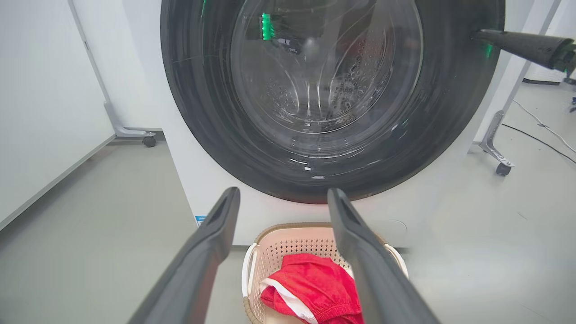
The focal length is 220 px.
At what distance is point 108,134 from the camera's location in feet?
3.313

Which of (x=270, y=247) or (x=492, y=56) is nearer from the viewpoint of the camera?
(x=492, y=56)

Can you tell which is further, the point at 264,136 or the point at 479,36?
the point at 264,136

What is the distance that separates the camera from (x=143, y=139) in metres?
1.104

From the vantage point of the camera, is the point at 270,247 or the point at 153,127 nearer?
the point at 270,247

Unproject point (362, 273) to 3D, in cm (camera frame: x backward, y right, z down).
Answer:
(-6.7, 2.2, 3.0)

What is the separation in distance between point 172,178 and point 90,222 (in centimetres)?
29.6

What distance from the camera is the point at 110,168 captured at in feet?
3.089

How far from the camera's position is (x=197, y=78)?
336mm

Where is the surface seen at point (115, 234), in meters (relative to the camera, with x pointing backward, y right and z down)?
(-0.648, -0.529, 0.180)

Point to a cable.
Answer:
(543, 125)

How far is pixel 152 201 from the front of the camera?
0.770 metres

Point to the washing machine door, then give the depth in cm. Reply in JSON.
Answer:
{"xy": [202, 113], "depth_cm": 36.1}

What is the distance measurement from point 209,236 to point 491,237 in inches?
35.25

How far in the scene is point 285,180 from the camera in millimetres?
421

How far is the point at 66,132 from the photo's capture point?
0.775 metres

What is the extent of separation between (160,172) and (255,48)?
777 mm

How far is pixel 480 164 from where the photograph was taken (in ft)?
3.333

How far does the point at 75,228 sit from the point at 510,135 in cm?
215.0
